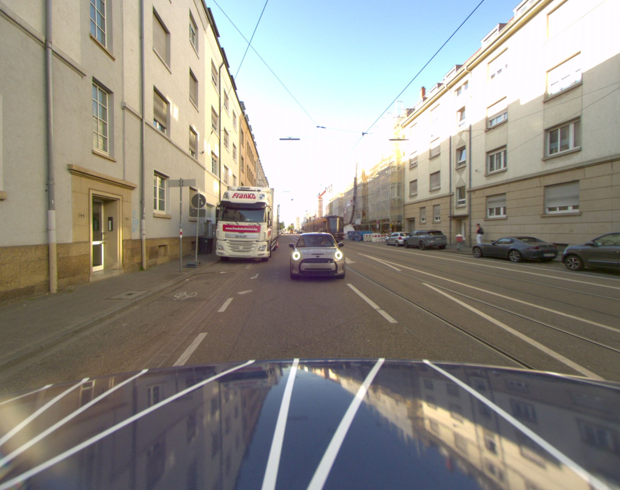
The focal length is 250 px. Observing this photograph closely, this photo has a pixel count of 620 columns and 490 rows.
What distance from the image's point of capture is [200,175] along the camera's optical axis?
15.0 metres

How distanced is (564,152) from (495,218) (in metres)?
5.33

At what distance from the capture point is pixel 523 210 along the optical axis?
642 inches

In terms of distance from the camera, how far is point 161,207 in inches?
427

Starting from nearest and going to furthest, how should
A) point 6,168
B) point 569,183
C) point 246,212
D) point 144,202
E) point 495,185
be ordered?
point 6,168
point 144,202
point 246,212
point 569,183
point 495,185

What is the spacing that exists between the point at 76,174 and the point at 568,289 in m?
13.2

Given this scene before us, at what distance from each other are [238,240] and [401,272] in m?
7.00

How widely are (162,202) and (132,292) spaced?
18.6ft

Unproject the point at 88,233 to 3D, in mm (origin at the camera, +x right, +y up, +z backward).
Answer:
(-5854, 315, -6333)

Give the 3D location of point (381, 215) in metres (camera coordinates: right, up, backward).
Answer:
(9.50, 4.05, -34.35)

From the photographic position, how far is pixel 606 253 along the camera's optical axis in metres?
9.23

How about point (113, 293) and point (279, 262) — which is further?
point (279, 262)

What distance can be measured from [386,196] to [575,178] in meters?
19.5

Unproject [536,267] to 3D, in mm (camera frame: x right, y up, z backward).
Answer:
(10044, -968, -11838)

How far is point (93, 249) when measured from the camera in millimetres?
7066

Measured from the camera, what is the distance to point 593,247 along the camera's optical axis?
9665 millimetres

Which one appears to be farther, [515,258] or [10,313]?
[515,258]

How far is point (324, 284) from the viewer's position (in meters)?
7.66

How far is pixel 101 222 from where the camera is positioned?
741 cm

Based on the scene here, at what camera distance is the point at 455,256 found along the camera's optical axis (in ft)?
54.3

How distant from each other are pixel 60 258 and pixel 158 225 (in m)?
4.68

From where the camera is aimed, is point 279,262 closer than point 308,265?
No

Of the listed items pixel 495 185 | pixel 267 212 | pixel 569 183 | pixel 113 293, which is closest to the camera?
pixel 113 293
